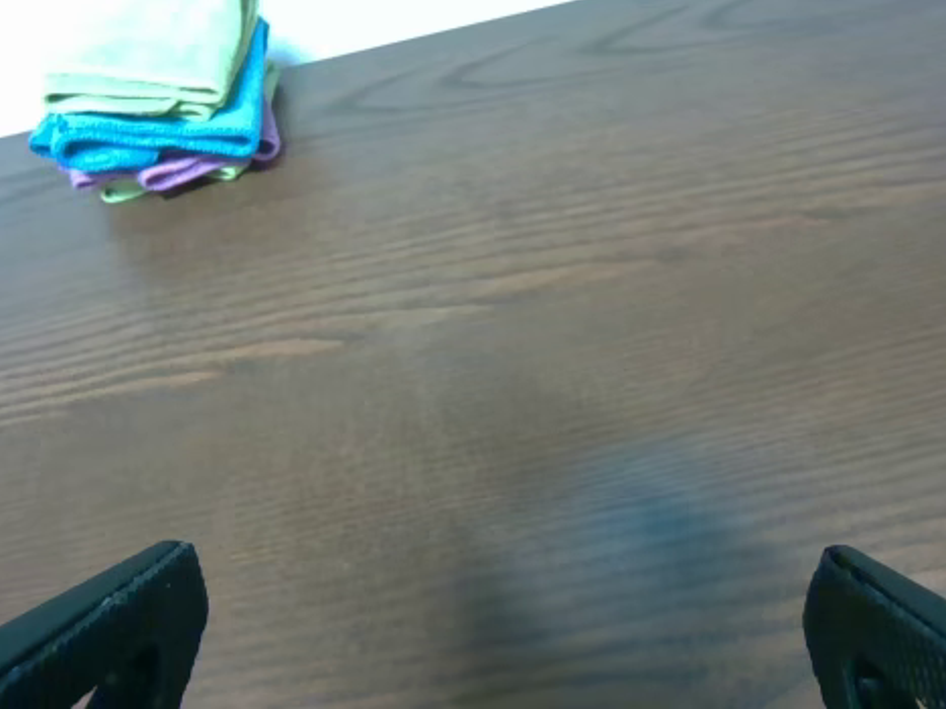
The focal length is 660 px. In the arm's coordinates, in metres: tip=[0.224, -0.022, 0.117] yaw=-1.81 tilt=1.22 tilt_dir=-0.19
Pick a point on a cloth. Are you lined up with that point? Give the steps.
Cloth: pixel (150, 63)
Spot straight below the gripper: below the picture
Gap right in the picture ≈ -0.211 m
Gap up in the picture ≈ 0.339 m
Picture right, in the arm's axes = (cos(yaw), sin(yaw)) = (cos(-1.81), sin(-1.81)) = (-0.237, -0.972)
Picture up, in the arm's axes = (-sin(yaw), cos(yaw)) = (0.972, -0.237)
Move = gap right * picture right + gap up * picture up = -0.211 * (-0.237, -0.972) + 0.339 * (0.972, -0.237) = (0.380, 0.125) m
New position = tip + move = (0.224, -0.022) + (0.380, 0.125) = (0.604, 0.103) m
Distance to move = sqrt(0.380^2 + 0.125^2) = 0.400 m
Lined up (within 0.02 m)? 0.400 >= 0.02, so no
